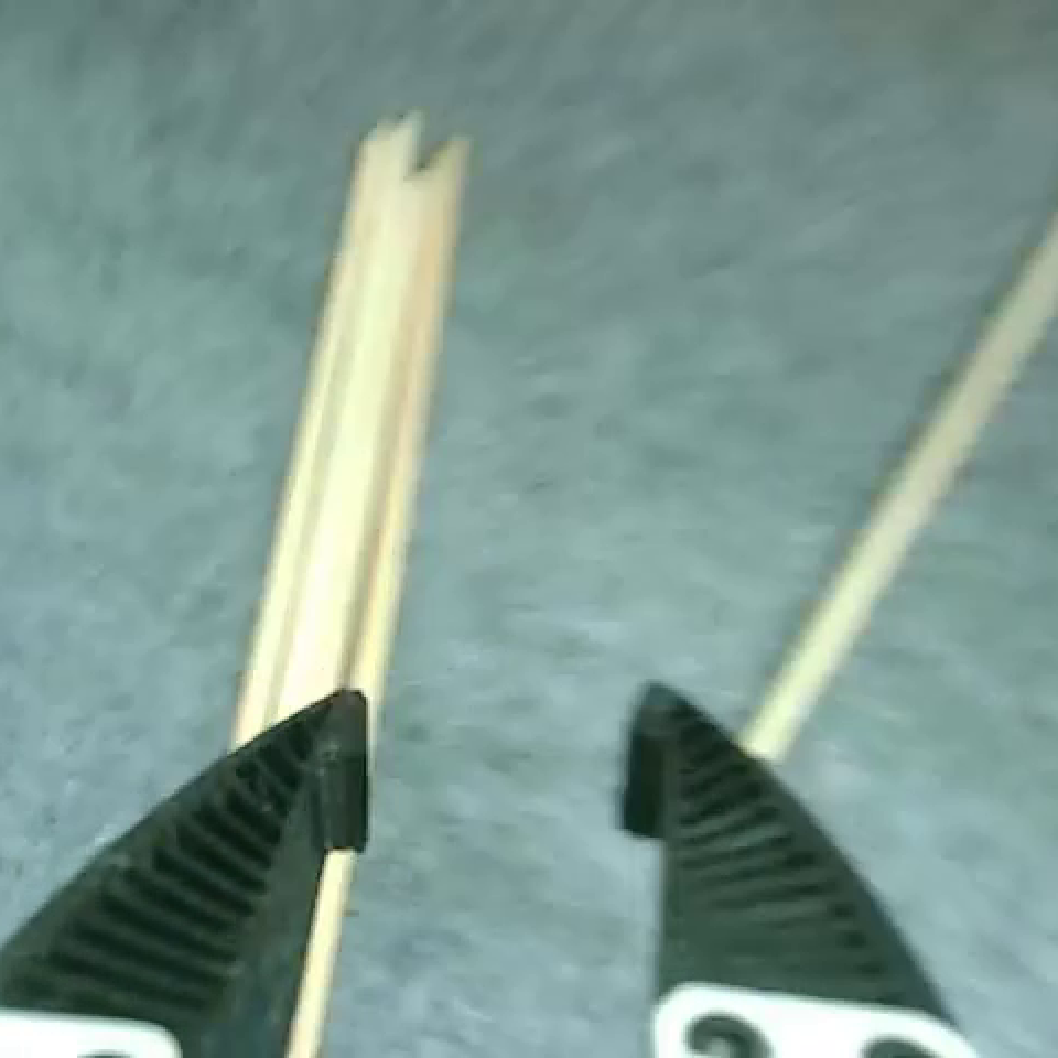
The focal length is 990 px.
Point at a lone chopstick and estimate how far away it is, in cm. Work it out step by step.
Position in the image: (942, 441)
Edges: (921, 432), (966, 460)
Apparent size = sqrt((966 - 921)**2 + (460 - 432)**2) = 53 px
Physical size ~ 1.2 cm
Distance = focal length * physical size / apparent size = 990 * 1.2 / 53 = 22.4 cm
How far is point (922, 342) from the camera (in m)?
0.22
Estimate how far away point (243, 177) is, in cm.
22.0
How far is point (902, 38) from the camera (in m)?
0.23
